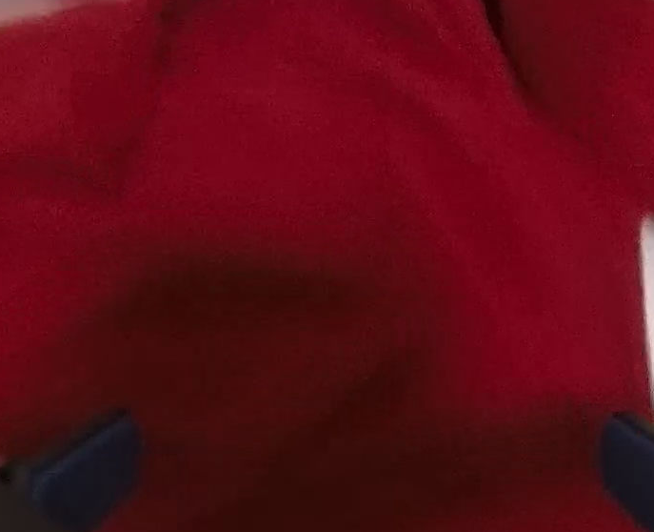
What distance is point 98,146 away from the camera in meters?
0.211

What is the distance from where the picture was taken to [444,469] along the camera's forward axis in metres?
0.157

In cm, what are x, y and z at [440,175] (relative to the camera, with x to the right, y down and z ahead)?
(3.2, -2.6, 20.3)

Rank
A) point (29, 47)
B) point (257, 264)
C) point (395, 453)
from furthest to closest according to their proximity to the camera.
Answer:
point (29, 47), point (257, 264), point (395, 453)

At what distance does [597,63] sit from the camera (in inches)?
7.94

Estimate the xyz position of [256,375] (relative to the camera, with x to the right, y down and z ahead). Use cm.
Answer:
(-1.7, 2.6, 17.0)

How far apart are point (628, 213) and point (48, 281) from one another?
6.58 inches

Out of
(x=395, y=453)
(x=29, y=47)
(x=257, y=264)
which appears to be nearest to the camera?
(x=395, y=453)

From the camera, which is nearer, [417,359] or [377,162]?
[417,359]

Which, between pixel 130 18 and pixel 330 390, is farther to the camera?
pixel 130 18

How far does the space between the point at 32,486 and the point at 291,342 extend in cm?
9.2

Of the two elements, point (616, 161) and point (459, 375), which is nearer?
point (459, 375)

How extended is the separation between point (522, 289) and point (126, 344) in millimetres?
103

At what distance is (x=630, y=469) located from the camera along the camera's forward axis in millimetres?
112

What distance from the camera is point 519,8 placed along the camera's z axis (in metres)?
0.214

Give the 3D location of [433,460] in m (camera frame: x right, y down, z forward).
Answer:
(0.024, 0.044, 0.158)

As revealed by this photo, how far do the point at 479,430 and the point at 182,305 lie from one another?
0.263 feet

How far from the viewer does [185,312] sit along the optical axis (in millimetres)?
180

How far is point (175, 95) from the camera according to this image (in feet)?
0.742

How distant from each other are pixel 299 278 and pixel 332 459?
0.157ft

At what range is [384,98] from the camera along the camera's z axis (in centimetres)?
21.9

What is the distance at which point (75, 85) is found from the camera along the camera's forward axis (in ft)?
0.715

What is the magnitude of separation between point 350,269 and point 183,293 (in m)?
0.044
